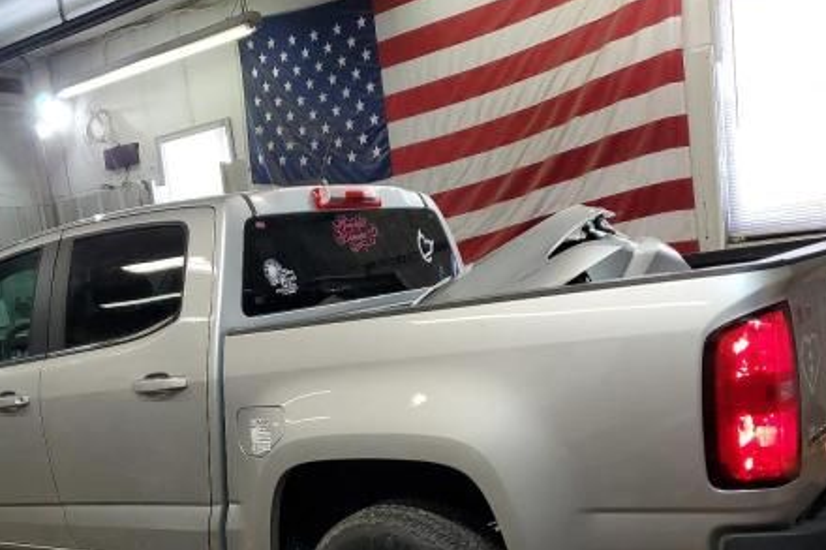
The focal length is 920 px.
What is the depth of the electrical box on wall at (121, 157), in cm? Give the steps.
Endpoints: (102, 156), (140, 156)
True span: about 38.1 cm
Apparent span = 140 - 102 = 38 px
Distance = focal length * true span / apparent span = 920 * 38.1 / 38 = 922.4 cm
